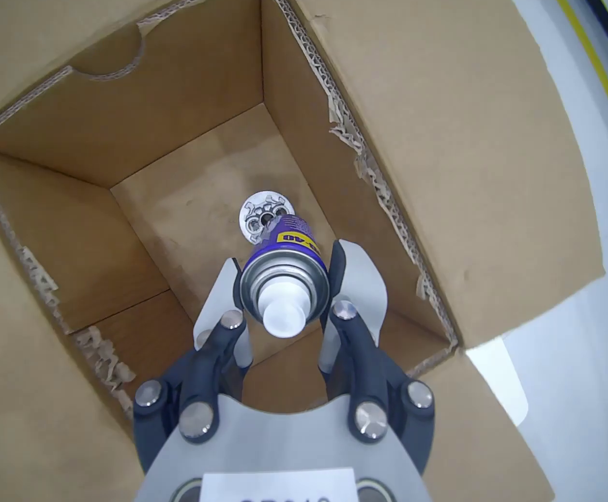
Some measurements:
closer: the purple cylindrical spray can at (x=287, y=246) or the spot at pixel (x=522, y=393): The purple cylindrical spray can at (x=287, y=246).
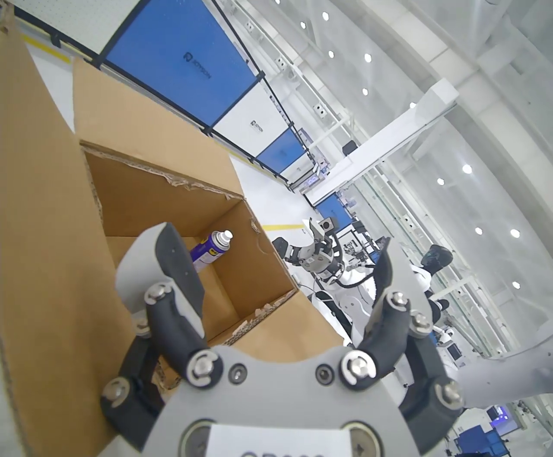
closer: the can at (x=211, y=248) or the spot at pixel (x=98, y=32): The can at (x=211, y=248).
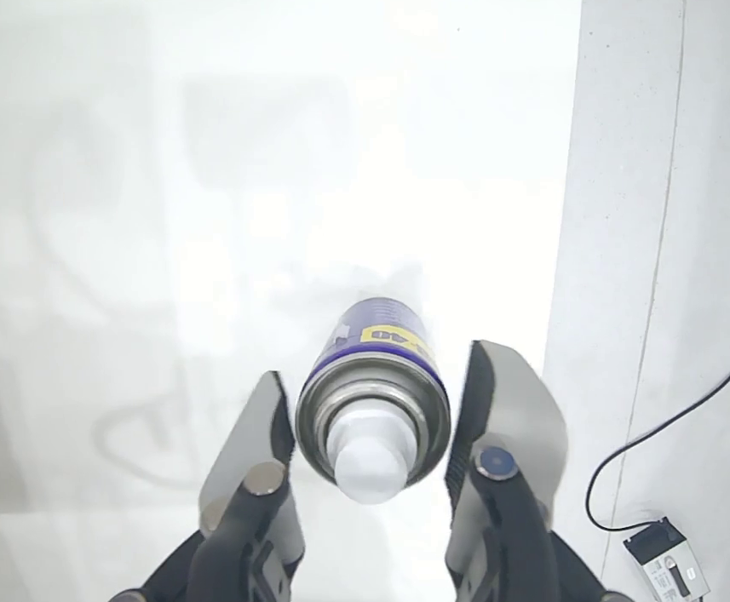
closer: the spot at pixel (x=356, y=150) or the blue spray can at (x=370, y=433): The blue spray can at (x=370, y=433).
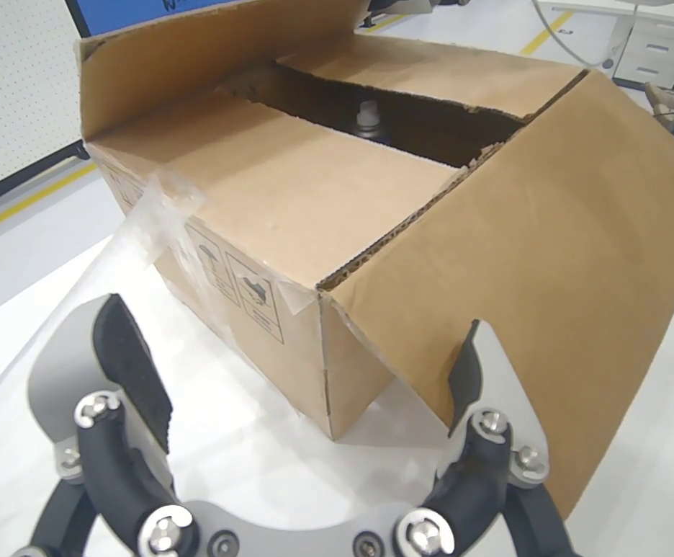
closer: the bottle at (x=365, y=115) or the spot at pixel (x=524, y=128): The spot at pixel (x=524, y=128).
